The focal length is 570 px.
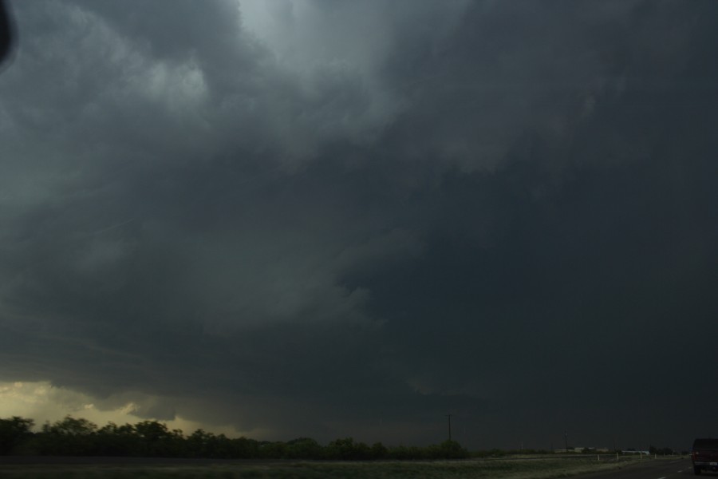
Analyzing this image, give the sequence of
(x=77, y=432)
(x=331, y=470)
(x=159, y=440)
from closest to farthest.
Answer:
(x=331, y=470), (x=77, y=432), (x=159, y=440)

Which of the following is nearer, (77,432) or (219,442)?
(77,432)

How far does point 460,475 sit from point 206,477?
26.5 meters

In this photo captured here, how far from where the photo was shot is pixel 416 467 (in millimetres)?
54281

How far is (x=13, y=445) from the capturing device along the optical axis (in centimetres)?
4347

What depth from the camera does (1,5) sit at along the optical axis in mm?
7371

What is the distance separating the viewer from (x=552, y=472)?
2080 inches

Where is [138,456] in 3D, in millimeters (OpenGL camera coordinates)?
(-20997, -20618, -54094)

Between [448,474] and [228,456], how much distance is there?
30.3 m

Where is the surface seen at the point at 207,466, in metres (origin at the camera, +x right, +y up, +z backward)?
(-9.64, -14.39, -36.03)

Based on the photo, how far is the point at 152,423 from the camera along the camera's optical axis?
6078 cm

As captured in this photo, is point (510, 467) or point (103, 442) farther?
point (510, 467)

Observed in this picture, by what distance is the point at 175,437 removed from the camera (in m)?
61.5

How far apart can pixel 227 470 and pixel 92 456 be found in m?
23.2

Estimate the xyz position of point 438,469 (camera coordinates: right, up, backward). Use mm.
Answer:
(7272, -21013, -52062)

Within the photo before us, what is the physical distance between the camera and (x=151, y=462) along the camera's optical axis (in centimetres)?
4197

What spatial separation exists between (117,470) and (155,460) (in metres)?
22.5

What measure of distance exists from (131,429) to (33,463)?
26265mm

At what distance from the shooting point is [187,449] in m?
61.8

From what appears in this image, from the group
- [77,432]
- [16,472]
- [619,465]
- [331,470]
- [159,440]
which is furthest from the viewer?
[619,465]

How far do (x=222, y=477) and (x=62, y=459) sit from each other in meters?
18.2

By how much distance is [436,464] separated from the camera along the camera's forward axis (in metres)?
64.8

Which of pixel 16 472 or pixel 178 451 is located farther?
pixel 178 451
